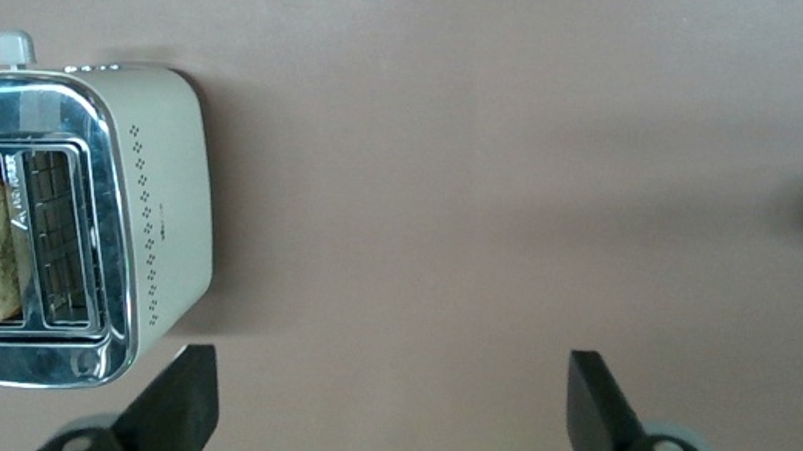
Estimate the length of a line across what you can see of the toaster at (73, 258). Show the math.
Real span ≈ 25.5 cm
Edges: (73, 66), (73, 387)
Span in pixels = 387 - 66 = 321 px
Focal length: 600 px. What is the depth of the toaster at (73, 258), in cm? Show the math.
Distance from the camera = focal length × real span / span in pixels = 600 × 25.5 / 321 = 47.7 cm
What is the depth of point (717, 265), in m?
0.617
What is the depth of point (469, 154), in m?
0.606
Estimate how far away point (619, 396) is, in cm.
12.8
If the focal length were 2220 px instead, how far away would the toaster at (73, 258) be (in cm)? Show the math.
Distance from the camera = focal length × real span / span in pixels = 2220 × 25.5 / 321 = 176.4 cm
